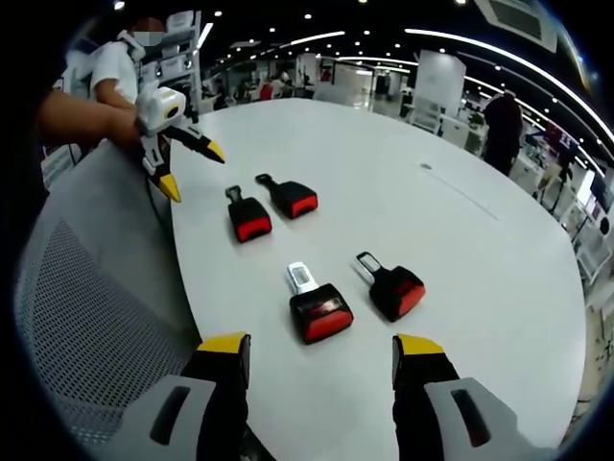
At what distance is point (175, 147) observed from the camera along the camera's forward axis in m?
0.625

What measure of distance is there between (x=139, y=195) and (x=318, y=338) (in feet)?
1.342

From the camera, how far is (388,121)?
909 mm

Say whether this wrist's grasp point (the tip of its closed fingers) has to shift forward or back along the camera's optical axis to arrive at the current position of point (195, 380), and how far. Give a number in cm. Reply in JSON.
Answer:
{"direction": "back", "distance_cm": 7.2}

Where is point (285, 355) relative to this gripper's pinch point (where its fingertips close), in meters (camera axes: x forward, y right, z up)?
(0.042, -0.030, -0.047)

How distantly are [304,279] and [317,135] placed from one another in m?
0.545

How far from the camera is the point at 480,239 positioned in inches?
11.35

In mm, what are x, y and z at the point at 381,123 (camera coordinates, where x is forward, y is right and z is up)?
(840, 332, 561)

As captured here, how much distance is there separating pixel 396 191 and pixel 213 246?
0.344m

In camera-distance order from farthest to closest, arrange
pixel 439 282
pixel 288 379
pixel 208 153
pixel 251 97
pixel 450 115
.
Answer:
1. pixel 251 97
2. pixel 450 115
3. pixel 208 153
4. pixel 439 282
5. pixel 288 379

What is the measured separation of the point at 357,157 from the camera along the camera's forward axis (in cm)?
49.0

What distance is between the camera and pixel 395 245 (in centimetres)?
27.2

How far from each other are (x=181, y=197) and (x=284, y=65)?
509.5 cm

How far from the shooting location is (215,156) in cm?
28.6

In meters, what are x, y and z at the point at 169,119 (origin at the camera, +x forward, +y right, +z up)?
(0.223, -0.230, 0.191)

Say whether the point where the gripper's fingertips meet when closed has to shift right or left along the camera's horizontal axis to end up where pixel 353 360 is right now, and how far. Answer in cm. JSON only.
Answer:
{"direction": "right", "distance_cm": 3.4}

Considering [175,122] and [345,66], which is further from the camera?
[345,66]

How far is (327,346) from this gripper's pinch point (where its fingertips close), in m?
0.065

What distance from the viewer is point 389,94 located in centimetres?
360.1

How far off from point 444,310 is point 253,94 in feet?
17.063

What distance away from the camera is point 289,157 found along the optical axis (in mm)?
472

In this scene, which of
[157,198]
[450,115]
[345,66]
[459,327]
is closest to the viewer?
[459,327]

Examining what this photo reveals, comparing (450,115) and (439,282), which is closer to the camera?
(439,282)

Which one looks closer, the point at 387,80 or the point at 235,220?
the point at 235,220

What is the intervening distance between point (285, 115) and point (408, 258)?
36.79 inches

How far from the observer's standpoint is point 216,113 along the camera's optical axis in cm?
114.4

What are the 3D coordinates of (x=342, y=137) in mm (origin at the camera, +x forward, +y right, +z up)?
(612, 99, 334)
